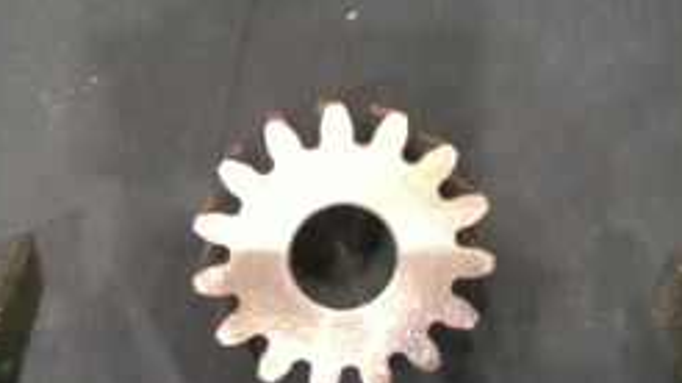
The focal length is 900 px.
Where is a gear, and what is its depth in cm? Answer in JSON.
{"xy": [345, 201], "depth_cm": 12.8}
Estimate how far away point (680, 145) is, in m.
0.147
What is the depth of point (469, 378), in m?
0.157
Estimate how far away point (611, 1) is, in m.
0.142
